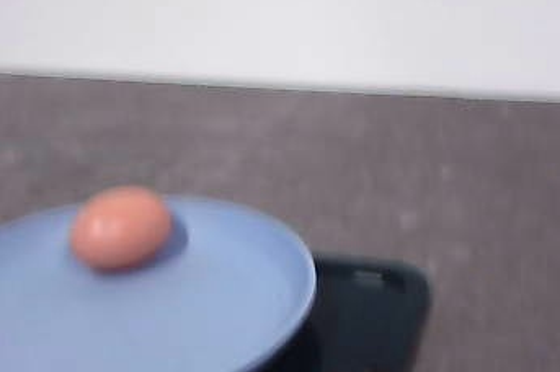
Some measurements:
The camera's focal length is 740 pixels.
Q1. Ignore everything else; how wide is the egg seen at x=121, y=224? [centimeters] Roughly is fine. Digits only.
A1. 5

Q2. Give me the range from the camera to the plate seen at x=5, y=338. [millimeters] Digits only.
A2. 359

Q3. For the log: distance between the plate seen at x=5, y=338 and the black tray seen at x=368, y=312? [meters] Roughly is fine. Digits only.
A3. 0.18

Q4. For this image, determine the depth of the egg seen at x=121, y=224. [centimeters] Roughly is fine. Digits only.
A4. 40

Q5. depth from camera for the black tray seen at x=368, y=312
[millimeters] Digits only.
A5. 385

